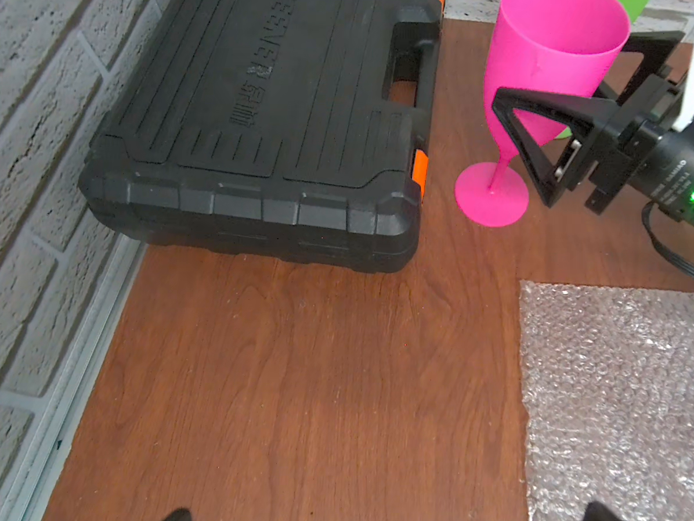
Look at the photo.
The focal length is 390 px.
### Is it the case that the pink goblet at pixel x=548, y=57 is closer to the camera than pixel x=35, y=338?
yes

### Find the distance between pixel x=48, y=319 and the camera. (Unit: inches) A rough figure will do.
about 14 in

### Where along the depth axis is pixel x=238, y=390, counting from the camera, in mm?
about 324 mm

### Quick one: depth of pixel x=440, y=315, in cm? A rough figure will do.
about 33 cm

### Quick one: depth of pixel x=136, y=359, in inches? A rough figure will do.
about 14 in

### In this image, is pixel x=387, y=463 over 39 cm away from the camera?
no

